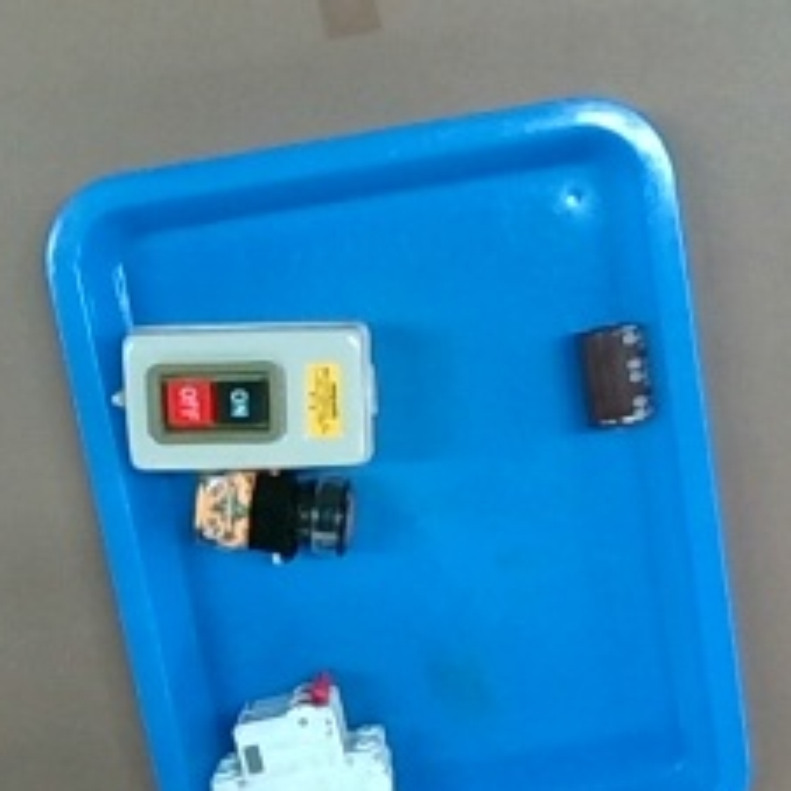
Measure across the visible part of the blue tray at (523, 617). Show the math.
Actual size ≈ 26.2 cm
Edges: (110, 558), (707, 460)
Size in pixels = sqrt((707 - 110)^2 + (558 - 460)^2) = 605 px
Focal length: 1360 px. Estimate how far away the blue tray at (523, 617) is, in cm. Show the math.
Distance = focal length * actual size / size in pixels = 1360 * 26.2 / 605 = 58.9 cm
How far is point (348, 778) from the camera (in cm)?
60.2
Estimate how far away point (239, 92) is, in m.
0.577
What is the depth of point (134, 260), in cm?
58.9
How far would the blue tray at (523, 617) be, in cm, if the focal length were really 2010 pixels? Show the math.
Distance = focal length * actual size / size in pixels = 2010 * 26.2 / 605 = 87.0 cm
